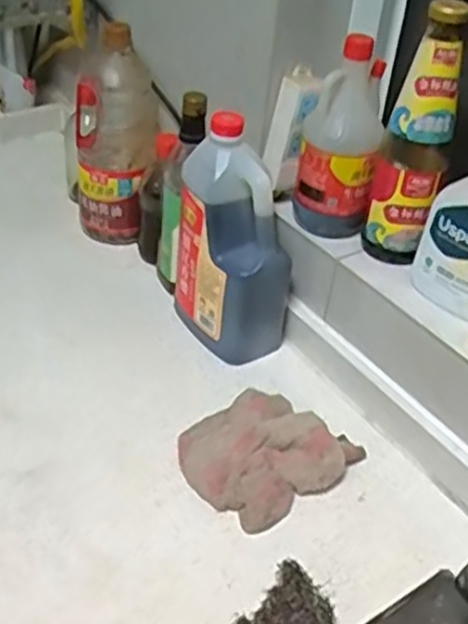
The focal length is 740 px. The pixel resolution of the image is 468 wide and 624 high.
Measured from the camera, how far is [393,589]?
67.0 cm

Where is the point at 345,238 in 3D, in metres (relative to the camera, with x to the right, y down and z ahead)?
(0.127, -0.084, 0.848)

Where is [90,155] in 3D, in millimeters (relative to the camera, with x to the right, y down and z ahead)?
(-201, -219, 1017)

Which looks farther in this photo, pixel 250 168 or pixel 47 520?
pixel 250 168

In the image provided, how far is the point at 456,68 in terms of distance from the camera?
69.4cm

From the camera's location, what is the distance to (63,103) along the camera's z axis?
142.3 centimetres

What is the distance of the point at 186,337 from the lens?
0.910m

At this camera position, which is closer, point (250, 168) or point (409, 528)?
point (409, 528)

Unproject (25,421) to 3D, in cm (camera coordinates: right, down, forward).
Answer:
(-21.5, 11.2, 76.6)

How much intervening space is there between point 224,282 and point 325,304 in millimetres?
127

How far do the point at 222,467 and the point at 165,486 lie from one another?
0.058 metres

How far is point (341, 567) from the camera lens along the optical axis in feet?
2.226

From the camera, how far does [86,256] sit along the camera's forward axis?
3.410 feet

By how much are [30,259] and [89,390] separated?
31.7 cm

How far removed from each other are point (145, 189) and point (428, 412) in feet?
1.492

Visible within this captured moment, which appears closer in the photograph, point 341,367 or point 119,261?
point 341,367

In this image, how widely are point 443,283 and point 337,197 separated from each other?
14.8 cm

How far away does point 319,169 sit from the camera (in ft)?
2.613

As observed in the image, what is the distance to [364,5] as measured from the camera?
81.2cm

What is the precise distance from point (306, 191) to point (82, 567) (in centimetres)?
45.2

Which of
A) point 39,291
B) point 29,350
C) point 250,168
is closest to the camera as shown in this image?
point 250,168

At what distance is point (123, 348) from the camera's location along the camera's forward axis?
88.9 cm

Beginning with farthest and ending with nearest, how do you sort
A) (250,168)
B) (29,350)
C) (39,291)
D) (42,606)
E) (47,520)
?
(39,291) > (29,350) > (250,168) > (47,520) > (42,606)
